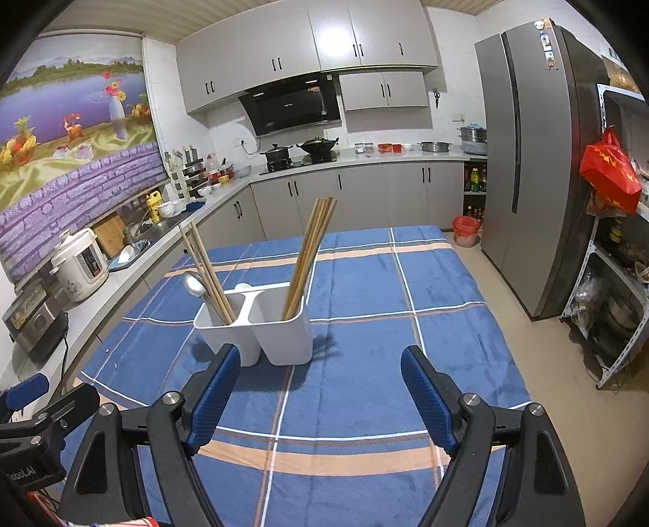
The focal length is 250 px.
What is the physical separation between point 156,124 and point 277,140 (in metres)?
1.312

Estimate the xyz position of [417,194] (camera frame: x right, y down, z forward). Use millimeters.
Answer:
(890, -784, 2059)

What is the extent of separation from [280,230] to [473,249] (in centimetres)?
183.8

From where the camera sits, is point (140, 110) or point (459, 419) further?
point (140, 110)

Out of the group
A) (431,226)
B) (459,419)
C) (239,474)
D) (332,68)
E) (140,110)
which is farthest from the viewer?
(332,68)

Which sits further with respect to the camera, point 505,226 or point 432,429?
point 505,226

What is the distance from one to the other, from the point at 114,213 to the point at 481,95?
11.798 ft

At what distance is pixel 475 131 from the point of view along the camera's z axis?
1.692 meters

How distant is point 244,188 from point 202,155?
2.726 ft

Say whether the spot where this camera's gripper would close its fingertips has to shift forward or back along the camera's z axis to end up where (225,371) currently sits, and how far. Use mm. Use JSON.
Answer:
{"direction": "back", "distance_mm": 32}

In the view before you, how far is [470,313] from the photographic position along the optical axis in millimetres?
356

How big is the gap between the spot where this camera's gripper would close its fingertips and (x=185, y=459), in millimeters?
90

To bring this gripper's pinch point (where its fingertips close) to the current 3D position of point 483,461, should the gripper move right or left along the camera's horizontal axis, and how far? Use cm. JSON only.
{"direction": "right", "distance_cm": 4.6}

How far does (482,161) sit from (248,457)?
260.7 cm

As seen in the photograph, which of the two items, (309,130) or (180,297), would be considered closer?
(180,297)

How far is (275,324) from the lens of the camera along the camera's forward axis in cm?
28.8

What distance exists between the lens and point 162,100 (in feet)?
4.783

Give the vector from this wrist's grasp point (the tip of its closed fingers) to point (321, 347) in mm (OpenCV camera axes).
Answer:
(1, 64, 238)

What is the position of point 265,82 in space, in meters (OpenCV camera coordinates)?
(-0.505, -1.815, 1.712)

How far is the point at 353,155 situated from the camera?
86.52 inches

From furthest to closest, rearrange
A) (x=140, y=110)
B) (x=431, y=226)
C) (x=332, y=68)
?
1. (x=332, y=68)
2. (x=140, y=110)
3. (x=431, y=226)

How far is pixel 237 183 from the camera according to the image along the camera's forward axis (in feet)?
6.904

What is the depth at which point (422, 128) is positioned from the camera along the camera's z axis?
2129 millimetres

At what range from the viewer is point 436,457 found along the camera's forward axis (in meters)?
0.197

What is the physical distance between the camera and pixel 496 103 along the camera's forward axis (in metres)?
1.029

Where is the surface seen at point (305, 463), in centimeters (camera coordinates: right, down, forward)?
(-1.7, 20.4, 22.4)

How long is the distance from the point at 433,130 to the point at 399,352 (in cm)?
270.7
